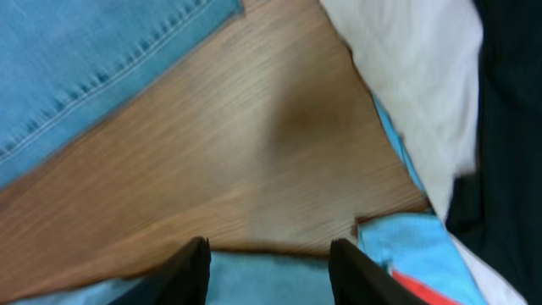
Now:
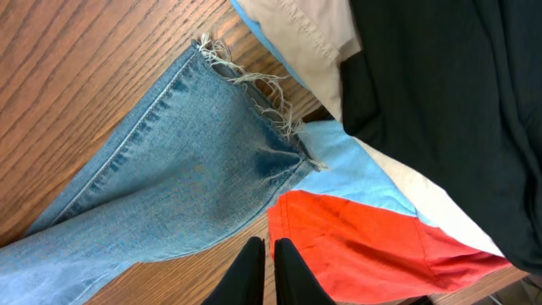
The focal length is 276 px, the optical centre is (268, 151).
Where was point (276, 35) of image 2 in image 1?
[413, 147]
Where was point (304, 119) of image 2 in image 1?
[407, 209]
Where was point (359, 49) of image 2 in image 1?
[474, 170]
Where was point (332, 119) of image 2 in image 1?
[432, 214]
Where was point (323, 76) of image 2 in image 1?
[439, 183]
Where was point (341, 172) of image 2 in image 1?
[430, 261]
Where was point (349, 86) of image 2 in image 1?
[460, 196]
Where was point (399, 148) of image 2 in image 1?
[493, 255]
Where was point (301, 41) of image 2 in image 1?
[431, 155]
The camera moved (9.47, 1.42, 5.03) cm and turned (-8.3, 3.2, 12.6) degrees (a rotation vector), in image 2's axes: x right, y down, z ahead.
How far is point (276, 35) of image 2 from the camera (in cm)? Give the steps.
Same point in image 1: (413, 147)
Lens distortion: small
Corrected for the turn = (413, 147) rotated by (8.3, -3.2, -12.6) degrees = (388, 78)
Parallax in x = 388 - 276 = 112 px
Pixels from centre = 388 - 268 = 120 px
Depth = (focal length * move right - pixels from centre * move ahead) / parallax = (276 * 9.47 - 120 * 5.03) / 112 = (2613.72 - 603.6) / 112 = 2010.12 / 112 = 17.9 cm
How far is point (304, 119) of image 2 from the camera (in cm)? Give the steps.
Same point in image 1: (407, 209)
Lens distortion: small
Corrected for the turn = (407, 209) rotated by (8.3, -3.2, -12.6) degrees = (391, 139)
Parallax in x = 391 - 304 = 87 px
Pixels from centre = 391 - 268 = 123 px
Depth = (focal length * move right - pixels from centre * move ahead) / parallax = (276 * 9.47 - 123 * 5.03) / 87 = (2613.72 - 618.69) / 87 = 1995.03 / 87 = 22.9 cm
